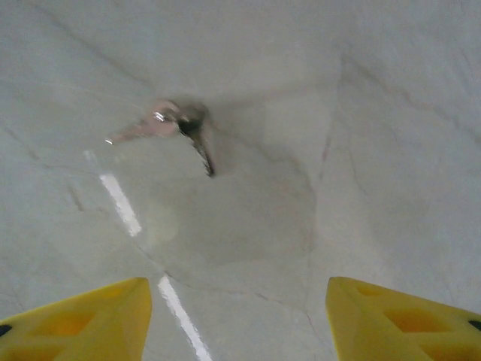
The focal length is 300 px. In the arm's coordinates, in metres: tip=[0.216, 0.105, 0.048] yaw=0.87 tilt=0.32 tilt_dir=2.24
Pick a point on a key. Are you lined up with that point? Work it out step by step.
Key: pixel (161, 124)
Going straight down, the gripper lands at: (232, 251)
Offset right in the image ≈ -0.027 m
Offset up in the image ≈ 0.054 m
Image right, in the arm's axes = (cos(yaw), sin(yaw)) = (cos(0.87), sin(0.87)) = (0.645, 0.764)
Image up, in the arm's axes = (-sin(yaw), cos(yaw)) = (-0.764, 0.645)
Move = offset right × image right + offset up × image up = -0.027 × (0.645, 0.764) + 0.054 × (-0.764, 0.645) = (-0.059, 0.014) m
Target = tip + move = (0.216, 0.105) + (-0.059, 0.014) = (0.157, 0.119) m
Length of the move = √((-0.059)² + 0.014²) = 0.061 m
Lined up (within 0.02 m)? 0.061 ≥ 0.02, so no
